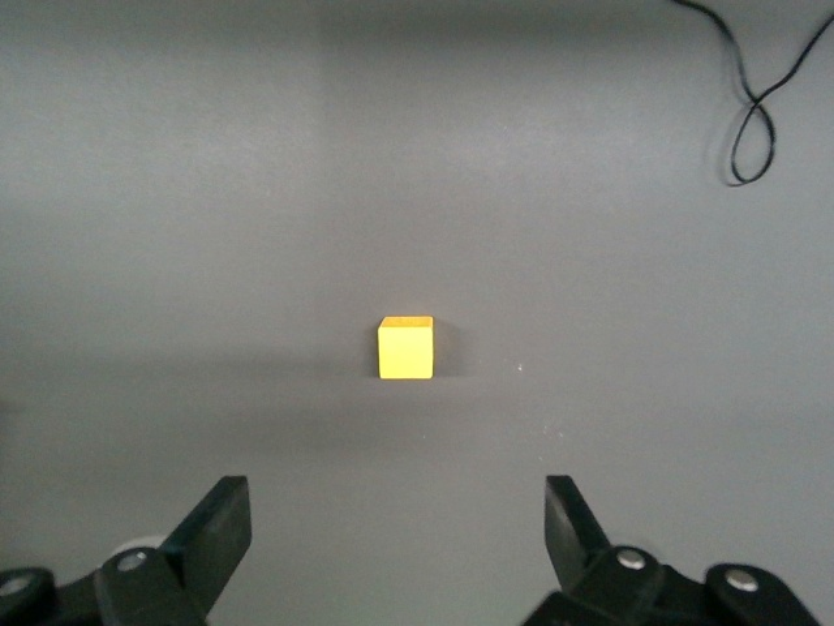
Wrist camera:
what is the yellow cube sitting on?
a plain grey surface
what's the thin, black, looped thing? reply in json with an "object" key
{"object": "cable"}
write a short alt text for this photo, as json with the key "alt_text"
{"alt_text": "a small object on a plain grey surface, seen from above between two black gripper fingers"}
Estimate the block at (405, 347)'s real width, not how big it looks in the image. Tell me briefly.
The true width of the block at (405, 347) is 5.5 cm.
